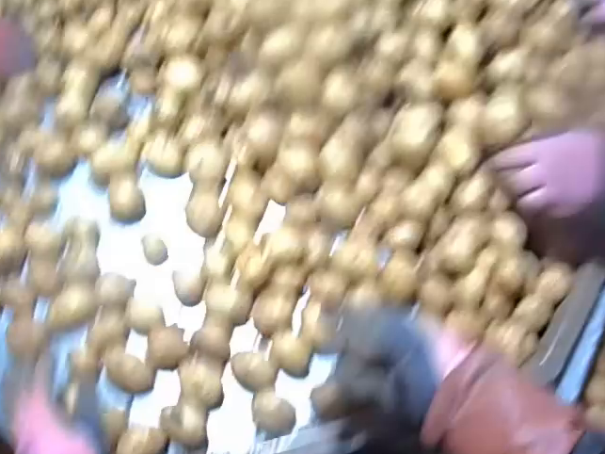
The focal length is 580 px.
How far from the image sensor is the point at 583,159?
58.8cm

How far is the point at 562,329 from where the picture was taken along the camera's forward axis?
25.07 inches

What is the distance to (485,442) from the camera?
38.9 cm

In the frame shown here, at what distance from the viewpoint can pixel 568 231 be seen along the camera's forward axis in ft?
2.142

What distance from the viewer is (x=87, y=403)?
497mm

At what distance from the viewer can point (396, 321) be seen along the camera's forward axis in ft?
1.540
